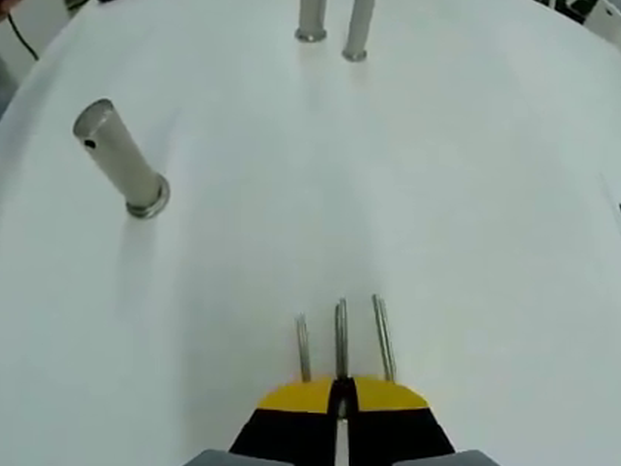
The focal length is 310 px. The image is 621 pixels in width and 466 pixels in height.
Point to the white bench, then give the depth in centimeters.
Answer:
(512, 175), 17.1 centimeters

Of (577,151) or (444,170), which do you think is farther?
(577,151)

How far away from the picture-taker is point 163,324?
0.127 meters

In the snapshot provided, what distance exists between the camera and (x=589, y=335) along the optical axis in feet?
0.420

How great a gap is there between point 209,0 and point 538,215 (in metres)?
0.356

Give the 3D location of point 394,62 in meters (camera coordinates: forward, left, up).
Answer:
(0.208, -0.061, 0.131)

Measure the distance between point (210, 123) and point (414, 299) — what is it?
0.491ft

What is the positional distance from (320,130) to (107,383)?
0.577ft

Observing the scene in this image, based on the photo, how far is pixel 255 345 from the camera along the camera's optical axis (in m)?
0.126

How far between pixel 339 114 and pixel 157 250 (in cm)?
12.8

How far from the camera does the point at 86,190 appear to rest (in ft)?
0.502

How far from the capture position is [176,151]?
0.165m

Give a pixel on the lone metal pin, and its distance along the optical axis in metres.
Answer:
(123, 160), 0.111 metres

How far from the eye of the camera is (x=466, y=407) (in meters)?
0.115

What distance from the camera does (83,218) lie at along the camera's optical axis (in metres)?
0.146

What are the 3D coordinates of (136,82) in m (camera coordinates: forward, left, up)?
(0.192, 0.134, 0.114)

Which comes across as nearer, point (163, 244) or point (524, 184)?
point (163, 244)

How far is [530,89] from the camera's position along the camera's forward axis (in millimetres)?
218

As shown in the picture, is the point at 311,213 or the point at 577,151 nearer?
the point at 311,213
